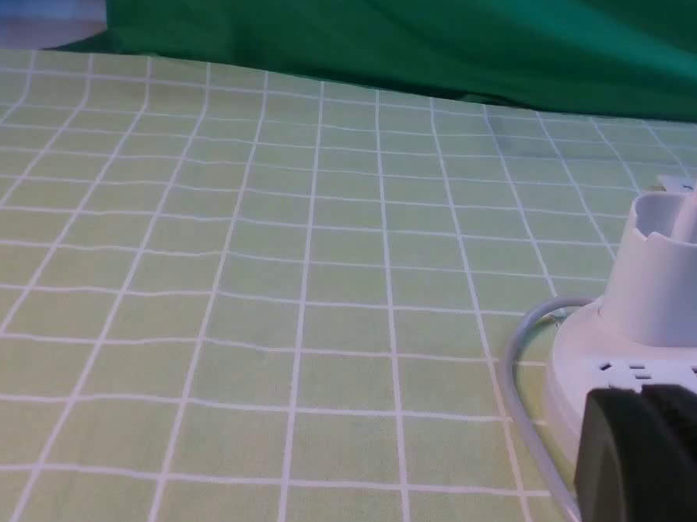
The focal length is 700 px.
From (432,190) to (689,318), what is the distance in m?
0.204

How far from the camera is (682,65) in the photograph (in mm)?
560

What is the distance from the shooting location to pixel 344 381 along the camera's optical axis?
324mm

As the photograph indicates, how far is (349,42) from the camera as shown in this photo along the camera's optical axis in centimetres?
59.0

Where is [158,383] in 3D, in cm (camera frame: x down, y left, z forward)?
(5.5, 8.6, 32.0)

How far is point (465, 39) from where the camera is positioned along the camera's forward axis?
56.5 cm

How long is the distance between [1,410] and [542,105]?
452 millimetres

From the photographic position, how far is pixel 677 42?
562 millimetres

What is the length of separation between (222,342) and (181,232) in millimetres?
100

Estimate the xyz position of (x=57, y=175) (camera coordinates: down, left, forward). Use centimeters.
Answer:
(-5.6, 18.9, 46.6)

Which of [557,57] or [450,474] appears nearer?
[450,474]

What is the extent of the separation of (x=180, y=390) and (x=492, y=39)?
1.274 ft

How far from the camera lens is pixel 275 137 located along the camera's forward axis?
0.521 m

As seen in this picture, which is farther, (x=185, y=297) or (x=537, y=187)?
(x=537, y=187)

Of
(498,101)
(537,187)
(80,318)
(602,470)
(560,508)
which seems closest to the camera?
(602,470)

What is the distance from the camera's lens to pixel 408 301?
1.219 ft

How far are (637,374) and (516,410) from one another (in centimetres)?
5.3

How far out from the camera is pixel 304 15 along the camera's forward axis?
58.9 cm

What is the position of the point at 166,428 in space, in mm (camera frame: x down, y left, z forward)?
(71, 77, 300)

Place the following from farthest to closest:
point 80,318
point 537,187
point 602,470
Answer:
point 537,187 > point 80,318 > point 602,470

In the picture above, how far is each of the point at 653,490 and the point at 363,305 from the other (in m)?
0.282

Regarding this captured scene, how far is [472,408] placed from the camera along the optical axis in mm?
317

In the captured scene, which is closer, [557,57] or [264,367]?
[264,367]
